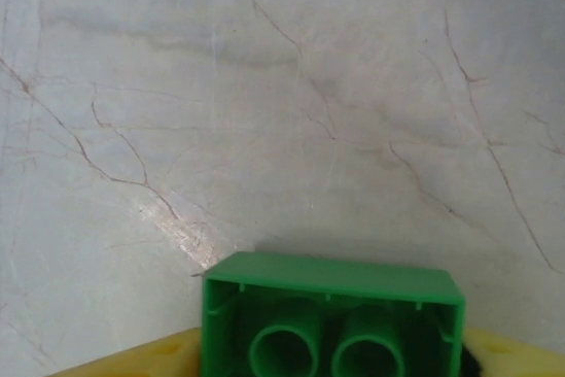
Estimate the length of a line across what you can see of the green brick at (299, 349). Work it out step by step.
Real size ≈ 4.9 cm
Endpoints: (203, 340), (458, 364)
Size in the image = √((458 - 203)² + (364 - 340)²) = 256 px
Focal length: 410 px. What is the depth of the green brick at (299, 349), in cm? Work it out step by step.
Depth = focal length × real size / size in the image = 410 × 4.9 / 256 = 7.8 cm
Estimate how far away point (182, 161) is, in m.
0.10
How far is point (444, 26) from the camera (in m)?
0.09
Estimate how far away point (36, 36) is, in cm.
10.1
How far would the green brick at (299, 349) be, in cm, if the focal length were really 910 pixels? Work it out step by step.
Depth = focal length × real size / size in the image = 910 × 4.9 / 256 = 17.4 cm
